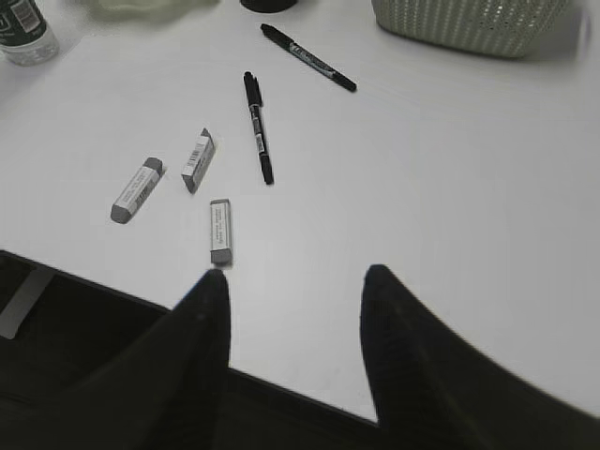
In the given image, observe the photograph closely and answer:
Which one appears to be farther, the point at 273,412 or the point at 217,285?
the point at 273,412

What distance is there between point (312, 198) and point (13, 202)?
0.259 m

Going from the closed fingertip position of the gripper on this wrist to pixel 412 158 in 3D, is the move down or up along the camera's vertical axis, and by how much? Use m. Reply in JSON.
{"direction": "up", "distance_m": 0.068}

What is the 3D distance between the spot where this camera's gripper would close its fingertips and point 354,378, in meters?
0.215

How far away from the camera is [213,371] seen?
10.0 cm

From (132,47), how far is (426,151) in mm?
332

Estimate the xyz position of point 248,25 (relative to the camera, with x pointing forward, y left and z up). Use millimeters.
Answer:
(515, 59, 202)

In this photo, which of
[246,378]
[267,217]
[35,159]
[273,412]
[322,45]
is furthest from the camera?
[273,412]

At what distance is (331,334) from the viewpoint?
1.081ft

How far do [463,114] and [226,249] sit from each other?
0.830ft

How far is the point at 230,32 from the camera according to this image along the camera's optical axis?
51.0 centimetres

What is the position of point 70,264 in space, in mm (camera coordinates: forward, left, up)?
(369, 184, -46)

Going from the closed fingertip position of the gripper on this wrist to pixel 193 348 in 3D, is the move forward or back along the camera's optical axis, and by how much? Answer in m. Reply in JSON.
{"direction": "back", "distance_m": 0.038}

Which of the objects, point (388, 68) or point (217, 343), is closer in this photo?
point (217, 343)

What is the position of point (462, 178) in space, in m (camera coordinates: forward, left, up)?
(0.394, -0.137, 0.024)

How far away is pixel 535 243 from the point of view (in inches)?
14.15

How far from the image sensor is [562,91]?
0.443 m

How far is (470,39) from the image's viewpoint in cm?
45.8

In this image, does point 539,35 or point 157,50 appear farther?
point 157,50

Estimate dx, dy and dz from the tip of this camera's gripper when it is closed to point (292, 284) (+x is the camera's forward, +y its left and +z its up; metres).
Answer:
(0.230, 0.006, -0.034)

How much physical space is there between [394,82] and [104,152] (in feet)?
0.937

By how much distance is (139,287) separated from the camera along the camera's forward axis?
0.356m

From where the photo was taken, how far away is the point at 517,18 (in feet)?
1.378

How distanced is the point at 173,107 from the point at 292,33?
15.6cm

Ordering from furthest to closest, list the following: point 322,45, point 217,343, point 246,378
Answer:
point 322,45 > point 246,378 > point 217,343

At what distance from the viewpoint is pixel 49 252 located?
1.231 ft

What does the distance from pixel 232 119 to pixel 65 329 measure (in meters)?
0.909
